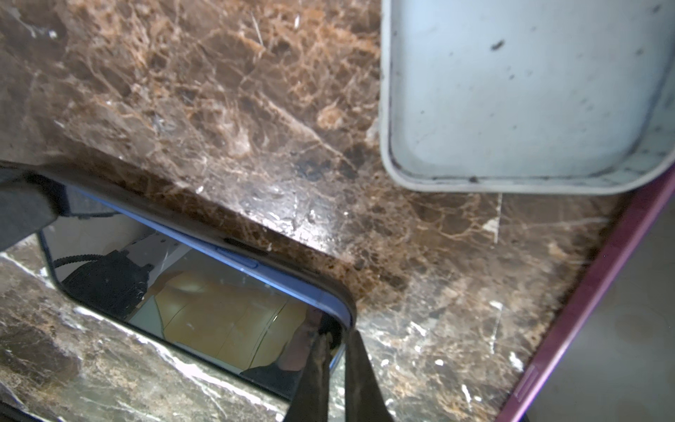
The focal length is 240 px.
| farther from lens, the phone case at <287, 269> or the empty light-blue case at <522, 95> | phone case |
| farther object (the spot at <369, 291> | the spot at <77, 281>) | spot at <77, 281> |
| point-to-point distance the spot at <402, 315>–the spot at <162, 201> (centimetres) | 11.5 |
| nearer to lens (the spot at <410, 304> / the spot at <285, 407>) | spot at <410, 304> |
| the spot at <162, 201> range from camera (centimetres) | 10.5 |
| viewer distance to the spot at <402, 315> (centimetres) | 10.1 |
